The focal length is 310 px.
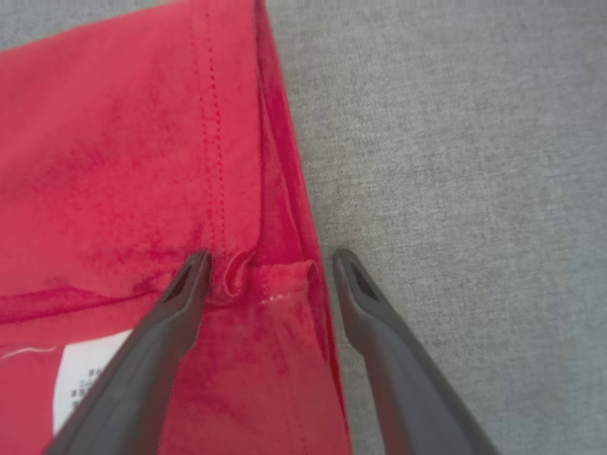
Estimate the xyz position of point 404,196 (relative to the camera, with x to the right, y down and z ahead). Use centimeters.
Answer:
(3.2, -1.0, 10.3)

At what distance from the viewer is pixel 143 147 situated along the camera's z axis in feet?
0.323

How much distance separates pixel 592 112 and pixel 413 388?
0.109 meters

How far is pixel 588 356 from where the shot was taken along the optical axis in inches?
3.81

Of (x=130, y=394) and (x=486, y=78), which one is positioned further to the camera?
(x=486, y=78)

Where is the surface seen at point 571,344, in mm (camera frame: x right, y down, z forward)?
(84, 37, 97)

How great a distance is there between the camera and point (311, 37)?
0.111 m

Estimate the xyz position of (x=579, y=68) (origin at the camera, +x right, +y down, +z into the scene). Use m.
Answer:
(0.091, -0.053, 0.108)

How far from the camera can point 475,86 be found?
0.108m

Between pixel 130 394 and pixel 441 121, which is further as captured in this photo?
pixel 441 121

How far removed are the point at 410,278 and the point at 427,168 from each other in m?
0.036

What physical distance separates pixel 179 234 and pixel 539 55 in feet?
0.436

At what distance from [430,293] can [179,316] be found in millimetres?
75

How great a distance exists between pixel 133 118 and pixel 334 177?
6.7cm

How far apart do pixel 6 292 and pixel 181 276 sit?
0.066 metres

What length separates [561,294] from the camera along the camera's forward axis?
99mm

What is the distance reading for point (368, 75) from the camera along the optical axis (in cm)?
10.8

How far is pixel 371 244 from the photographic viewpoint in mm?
100

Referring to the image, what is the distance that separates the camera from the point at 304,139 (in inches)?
4.15

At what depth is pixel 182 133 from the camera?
0.324 feet

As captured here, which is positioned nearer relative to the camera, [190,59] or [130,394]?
[130,394]
